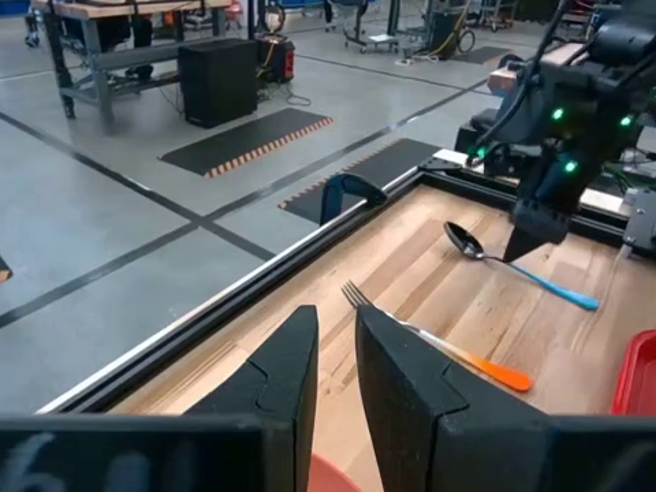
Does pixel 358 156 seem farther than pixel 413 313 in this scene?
Yes

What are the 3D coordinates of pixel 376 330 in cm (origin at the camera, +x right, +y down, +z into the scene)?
(1.0, 1.7, 9.1)

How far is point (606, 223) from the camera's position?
693 mm

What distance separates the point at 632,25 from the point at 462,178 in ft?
1.274

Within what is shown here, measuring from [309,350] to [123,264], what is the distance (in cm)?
209.5

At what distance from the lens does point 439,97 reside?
4.595m

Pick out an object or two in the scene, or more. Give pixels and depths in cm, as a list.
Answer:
- spoon [559,290]: 55.1 cm

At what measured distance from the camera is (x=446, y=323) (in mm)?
491

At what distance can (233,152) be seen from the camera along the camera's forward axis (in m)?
3.109

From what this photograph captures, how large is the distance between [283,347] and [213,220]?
2.330 metres

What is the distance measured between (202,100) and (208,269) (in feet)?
6.440

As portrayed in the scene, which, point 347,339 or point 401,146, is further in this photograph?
point 401,146

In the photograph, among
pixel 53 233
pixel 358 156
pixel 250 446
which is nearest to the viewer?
pixel 250 446

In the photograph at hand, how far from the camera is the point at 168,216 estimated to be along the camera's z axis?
2323 millimetres

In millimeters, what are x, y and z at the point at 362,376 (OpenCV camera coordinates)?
(8, 29, 99)

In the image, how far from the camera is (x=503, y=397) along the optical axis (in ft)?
0.214

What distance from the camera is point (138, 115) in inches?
142.78

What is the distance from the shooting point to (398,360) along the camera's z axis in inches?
3.03
